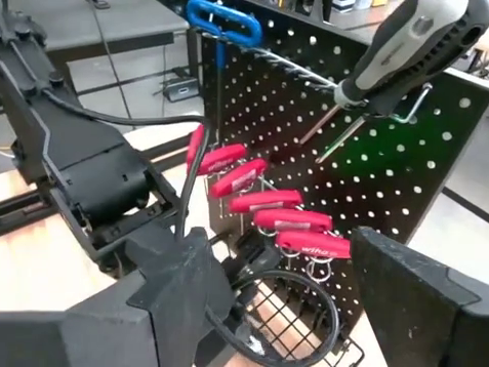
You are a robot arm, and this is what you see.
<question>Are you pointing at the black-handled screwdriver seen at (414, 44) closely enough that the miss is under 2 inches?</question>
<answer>no</answer>
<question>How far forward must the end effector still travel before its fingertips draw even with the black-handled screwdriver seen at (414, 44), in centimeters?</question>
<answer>8.9 centimeters</answer>
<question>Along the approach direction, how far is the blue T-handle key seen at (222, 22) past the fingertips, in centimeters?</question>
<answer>26.9 centimeters</answer>
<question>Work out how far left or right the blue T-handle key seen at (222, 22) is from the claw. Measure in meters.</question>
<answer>left by 0.039 meters</answer>
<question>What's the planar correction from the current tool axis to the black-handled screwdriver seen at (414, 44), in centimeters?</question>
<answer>right by 7.4 centimeters, up by 6.3 centimeters</answer>
